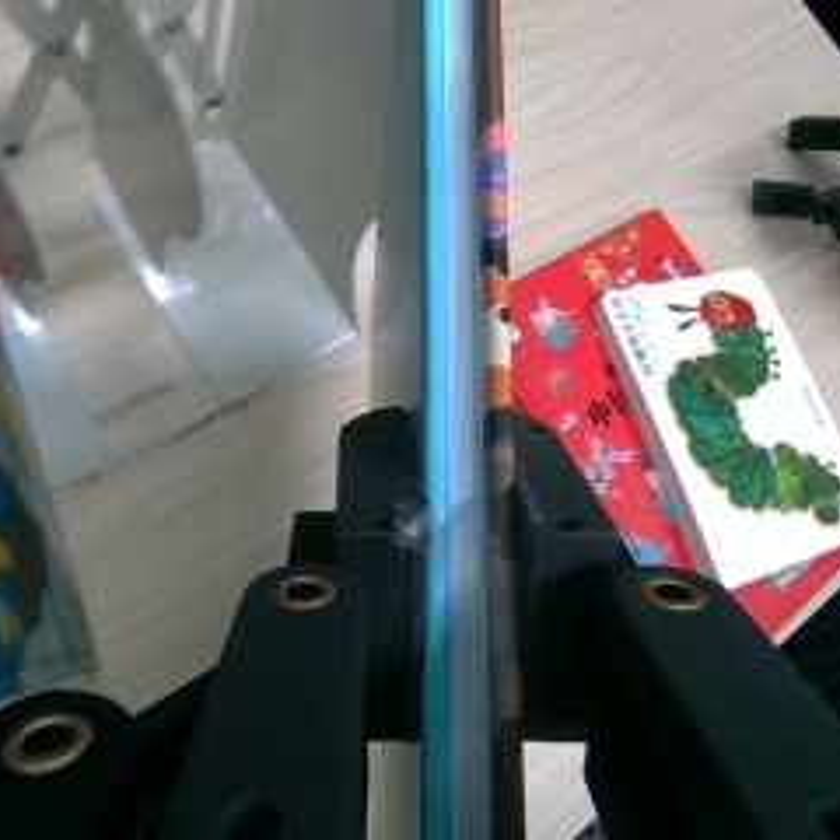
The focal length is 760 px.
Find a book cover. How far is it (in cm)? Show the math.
Position in the image: (743, 439)
Opposite edges: (682, 285), (794, 561)
Apparent span = √((794 − 682)² + (561 − 285)²) = 298 px
Actual span ≈ 17.4 cm
Distance from the camera = focal length × actual span / apparent span = 760 × 17.4 / 298 = 44.4 cm
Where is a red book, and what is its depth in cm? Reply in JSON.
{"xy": [568, 390], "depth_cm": 43.1}
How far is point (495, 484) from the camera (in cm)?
8.3
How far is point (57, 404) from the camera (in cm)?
35.5
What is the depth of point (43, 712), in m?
0.060
